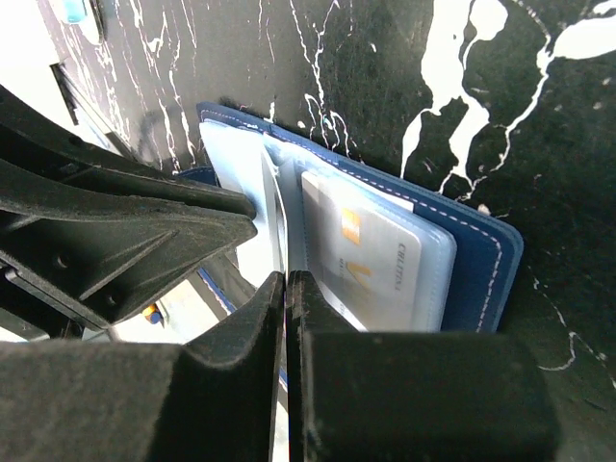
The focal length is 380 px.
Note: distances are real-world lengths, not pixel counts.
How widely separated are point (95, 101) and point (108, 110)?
5.6 cm

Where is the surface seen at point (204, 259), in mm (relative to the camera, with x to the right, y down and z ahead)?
(-49, 12, 177)

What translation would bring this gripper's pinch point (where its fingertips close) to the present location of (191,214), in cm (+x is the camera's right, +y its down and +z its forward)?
(-4.1, -2.5, 1.0)

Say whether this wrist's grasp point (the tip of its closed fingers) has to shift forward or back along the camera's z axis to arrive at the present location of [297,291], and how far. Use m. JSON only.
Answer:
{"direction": "back", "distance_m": 0.030}

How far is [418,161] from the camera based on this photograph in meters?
0.10

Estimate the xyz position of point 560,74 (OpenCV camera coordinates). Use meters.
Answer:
(0.046, -0.029, 0.068)

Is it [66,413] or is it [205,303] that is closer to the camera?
[66,413]

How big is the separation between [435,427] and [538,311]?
0.254 feet

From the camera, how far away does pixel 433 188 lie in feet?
0.33

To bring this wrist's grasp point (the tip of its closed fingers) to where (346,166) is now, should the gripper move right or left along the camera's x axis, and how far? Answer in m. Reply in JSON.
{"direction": "right", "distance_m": 0.020}

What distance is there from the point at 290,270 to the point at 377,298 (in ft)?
0.16

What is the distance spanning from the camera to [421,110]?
94mm

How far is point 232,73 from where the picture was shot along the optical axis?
0.524 feet

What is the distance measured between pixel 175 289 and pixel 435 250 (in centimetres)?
49.6

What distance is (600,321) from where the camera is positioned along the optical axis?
0.266ft

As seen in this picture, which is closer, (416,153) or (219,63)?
(416,153)

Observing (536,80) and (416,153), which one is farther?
(416,153)

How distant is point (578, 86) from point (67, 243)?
0.17 meters

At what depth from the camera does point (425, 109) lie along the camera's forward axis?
9.3 centimetres

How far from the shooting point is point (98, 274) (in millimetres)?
160

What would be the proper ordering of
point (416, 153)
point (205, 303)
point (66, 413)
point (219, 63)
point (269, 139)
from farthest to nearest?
point (205, 303), point (219, 63), point (269, 139), point (416, 153), point (66, 413)

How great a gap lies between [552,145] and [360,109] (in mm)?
53

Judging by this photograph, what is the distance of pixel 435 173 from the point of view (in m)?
0.10

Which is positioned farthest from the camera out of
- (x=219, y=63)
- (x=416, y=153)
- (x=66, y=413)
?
(x=219, y=63)

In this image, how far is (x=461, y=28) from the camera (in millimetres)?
78

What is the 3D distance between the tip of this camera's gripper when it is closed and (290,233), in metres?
0.02

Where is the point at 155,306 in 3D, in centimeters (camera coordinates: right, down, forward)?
(-31.3, 14.7, 77.1)
